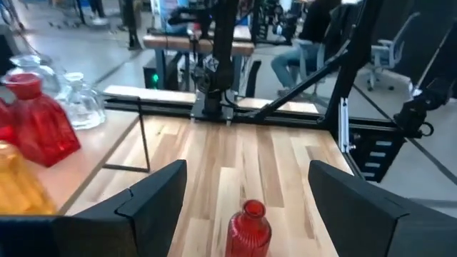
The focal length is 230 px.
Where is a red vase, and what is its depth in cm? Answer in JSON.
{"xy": [250, 228], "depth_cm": 29.1}
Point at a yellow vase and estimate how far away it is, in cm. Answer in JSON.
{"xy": [24, 198], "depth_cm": 19.9}
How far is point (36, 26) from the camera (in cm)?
494.2
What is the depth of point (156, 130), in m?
0.65
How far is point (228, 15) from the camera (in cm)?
54.8
